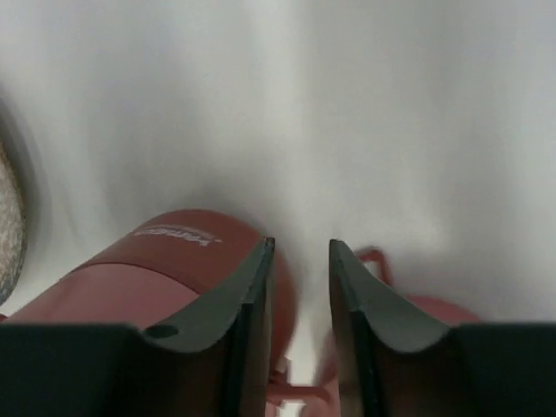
(1) Depth reading at the point at <506, 69>?
Solution: The depth is 0.232 metres.
(2) Work out how far the point at <513, 23> is from the camera's viewpoint.
Solution: 0.223 metres or so.
(3) Checking: how far is the point at <214, 336> from the point at <234, 9>?
Solution: About 0.240 metres.
